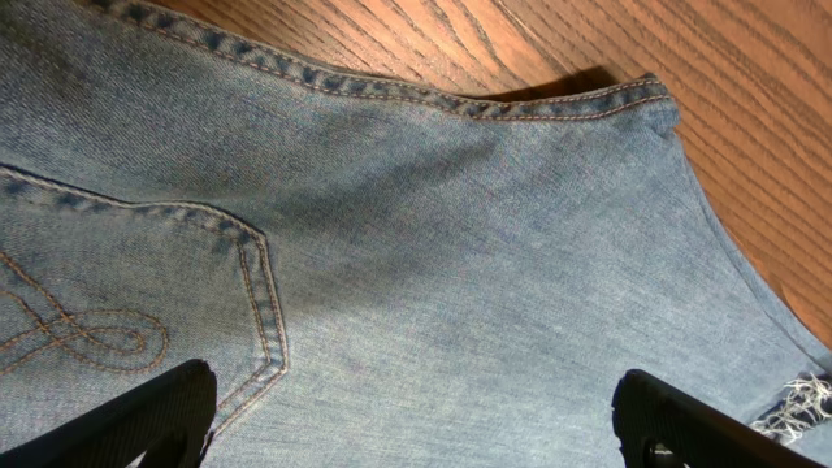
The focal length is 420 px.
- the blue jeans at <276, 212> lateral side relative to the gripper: left
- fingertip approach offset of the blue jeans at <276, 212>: 0.07 meters
